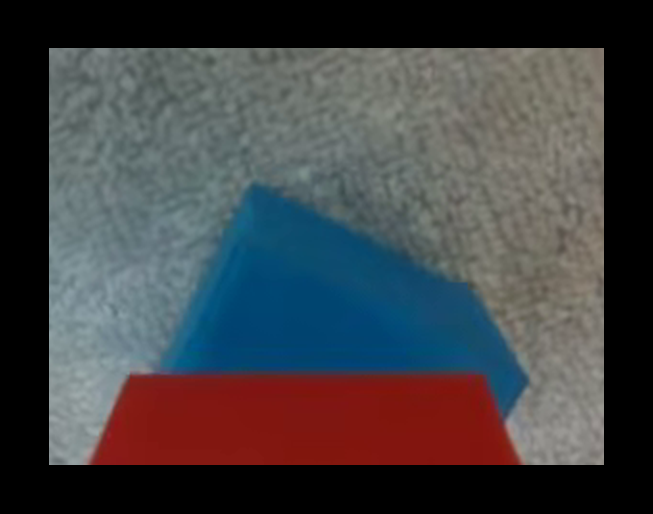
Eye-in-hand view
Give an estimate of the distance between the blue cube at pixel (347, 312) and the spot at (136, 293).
I get 1.9 in.

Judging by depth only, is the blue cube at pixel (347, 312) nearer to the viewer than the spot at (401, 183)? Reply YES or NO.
YES

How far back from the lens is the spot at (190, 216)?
It's about 7.2 in away.

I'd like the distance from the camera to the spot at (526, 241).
I'd say 7.3 in.

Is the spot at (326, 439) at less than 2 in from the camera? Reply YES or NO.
NO

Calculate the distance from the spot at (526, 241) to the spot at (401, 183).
I'd say 0.9 in.

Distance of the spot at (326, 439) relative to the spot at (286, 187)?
approx 3.2 in

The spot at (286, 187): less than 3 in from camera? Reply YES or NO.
NO

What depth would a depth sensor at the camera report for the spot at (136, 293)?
Maybe 7.3 in.

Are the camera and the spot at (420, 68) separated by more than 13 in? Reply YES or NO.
NO

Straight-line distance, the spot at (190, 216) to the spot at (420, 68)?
Roughly 1.7 in.

